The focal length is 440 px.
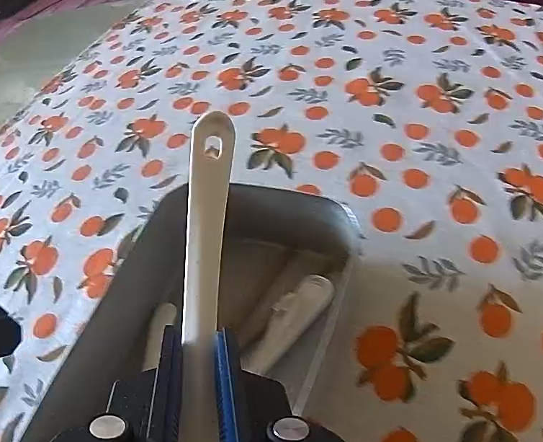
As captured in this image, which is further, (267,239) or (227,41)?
(227,41)

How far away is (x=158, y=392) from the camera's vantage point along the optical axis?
8.9 centimetres

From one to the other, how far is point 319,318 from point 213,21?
46.2 cm

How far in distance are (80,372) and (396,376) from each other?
172mm

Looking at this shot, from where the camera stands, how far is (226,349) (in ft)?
0.358

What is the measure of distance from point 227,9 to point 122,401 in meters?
0.603

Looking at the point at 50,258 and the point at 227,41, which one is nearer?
the point at 50,258

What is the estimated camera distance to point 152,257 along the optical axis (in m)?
0.262

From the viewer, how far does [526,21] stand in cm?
45.1

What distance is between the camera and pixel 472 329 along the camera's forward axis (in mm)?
235

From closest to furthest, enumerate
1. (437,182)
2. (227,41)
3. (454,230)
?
1. (454,230)
2. (437,182)
3. (227,41)

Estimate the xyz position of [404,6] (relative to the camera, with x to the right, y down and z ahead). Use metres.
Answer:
(0.179, -0.272, 0.505)

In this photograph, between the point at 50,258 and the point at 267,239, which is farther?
the point at 50,258

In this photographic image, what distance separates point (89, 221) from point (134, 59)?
0.933ft

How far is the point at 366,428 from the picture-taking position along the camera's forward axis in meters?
0.210

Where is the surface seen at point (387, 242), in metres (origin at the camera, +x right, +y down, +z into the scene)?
(0.077, 0.014, 0.285)

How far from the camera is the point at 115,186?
0.368 metres

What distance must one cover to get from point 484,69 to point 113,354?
416 millimetres

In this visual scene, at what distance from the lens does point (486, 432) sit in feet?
0.640

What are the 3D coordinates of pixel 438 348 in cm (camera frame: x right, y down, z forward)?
(9.6, 7.0, 23.2)

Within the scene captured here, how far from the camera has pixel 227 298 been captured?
27.5cm

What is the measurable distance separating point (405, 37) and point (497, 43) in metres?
0.109

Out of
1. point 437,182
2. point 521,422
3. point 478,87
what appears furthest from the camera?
point 478,87
